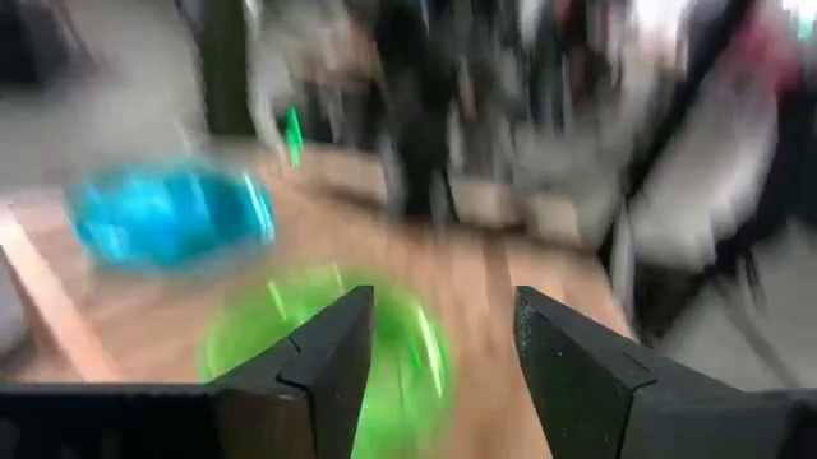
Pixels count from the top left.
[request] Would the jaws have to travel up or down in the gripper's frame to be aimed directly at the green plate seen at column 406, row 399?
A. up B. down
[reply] B
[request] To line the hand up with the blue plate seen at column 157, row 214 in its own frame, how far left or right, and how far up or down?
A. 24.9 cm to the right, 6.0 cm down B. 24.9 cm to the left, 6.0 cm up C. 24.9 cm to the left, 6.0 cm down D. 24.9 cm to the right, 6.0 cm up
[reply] C
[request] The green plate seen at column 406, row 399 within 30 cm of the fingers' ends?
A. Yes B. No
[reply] A
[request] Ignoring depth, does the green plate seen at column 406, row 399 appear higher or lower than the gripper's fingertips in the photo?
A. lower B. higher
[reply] A
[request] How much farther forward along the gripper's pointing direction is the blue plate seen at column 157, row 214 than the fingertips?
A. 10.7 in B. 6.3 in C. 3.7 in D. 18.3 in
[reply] A
